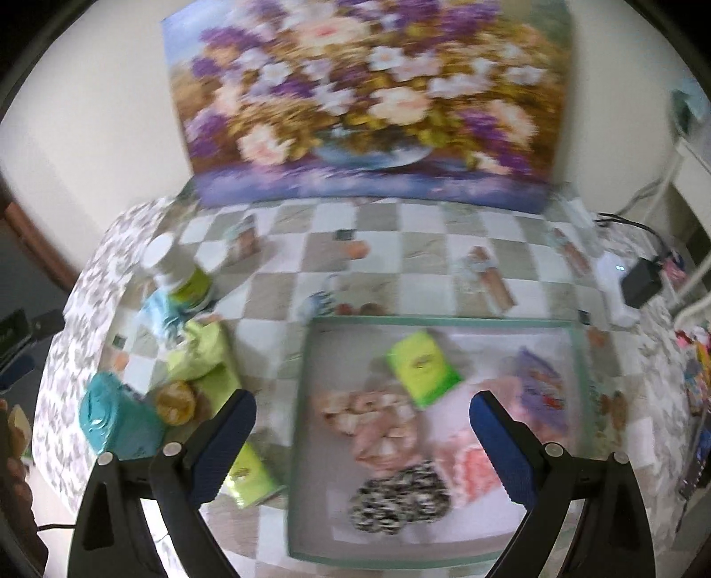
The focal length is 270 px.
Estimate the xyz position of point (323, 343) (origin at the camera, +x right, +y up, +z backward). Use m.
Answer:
(-0.038, -0.031, -0.278)

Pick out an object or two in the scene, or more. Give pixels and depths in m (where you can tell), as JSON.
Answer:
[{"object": "flower painting", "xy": [365, 102], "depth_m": 0.282}, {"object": "pink cloth", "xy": [378, 427], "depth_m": 0.214}, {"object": "green tissue pack", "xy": [422, 369], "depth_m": 0.235}, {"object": "glass tray", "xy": [307, 355]}, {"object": "purple packet", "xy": [539, 387], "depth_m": 0.193}]

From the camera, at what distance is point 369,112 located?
292mm

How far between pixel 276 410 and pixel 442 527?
0.198m

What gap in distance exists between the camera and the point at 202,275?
0.291 m

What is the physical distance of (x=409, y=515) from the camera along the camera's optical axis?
6.69 inches

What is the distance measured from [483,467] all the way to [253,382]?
0.238 meters

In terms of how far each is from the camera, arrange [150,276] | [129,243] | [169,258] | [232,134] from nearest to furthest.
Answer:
[169,258], [232,134], [150,276], [129,243]

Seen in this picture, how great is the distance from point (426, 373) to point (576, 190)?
1.585ft

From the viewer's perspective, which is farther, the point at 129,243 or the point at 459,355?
the point at 129,243

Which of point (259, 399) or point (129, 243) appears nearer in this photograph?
point (259, 399)

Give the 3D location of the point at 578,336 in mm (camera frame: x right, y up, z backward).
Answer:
(270, -29, -258)

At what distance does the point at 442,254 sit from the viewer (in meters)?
0.324

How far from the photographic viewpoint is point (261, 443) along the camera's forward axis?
23.6 centimetres

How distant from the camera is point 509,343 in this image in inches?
10.32

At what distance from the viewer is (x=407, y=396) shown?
0.243 meters

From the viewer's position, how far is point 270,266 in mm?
337

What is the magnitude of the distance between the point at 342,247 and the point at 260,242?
0.398 feet
